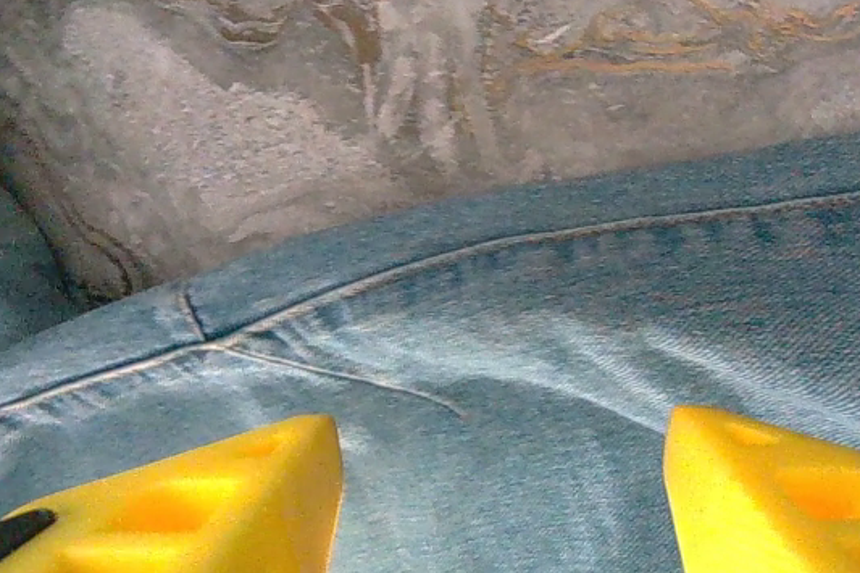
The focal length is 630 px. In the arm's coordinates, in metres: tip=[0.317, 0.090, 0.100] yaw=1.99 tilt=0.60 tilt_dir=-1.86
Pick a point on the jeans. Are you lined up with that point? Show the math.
Jeans: at (602, 334)
Where the gripper would land if lowered straight down: (625, 331)
Error right in the image ≈ -0.006 m
Error up in the image ≈ -0.001 m
Image right, in the arm's axes = (cos(yaw), sin(yaw)) = (cos(1.99), sin(1.99)) = (-0.407, 0.913)
Image up, in the arm's axes = (-sin(yaw), cos(yaw)) = (-0.913, -0.407)
Move = error right × image right + error up × image up = -0.006 × (-0.407, 0.913) + (-0.001) × (-0.913, -0.407) = (0.003, -0.005) m
Goal = tip + move = (0.317, 0.090) + (0.003, -0.005) = (0.320, 0.085) m
Distance to move = √(0.003² + (-0.005)²) = 0.006 m
Lined up (within 0.02 m)? 0.006 < 0.02, so yes
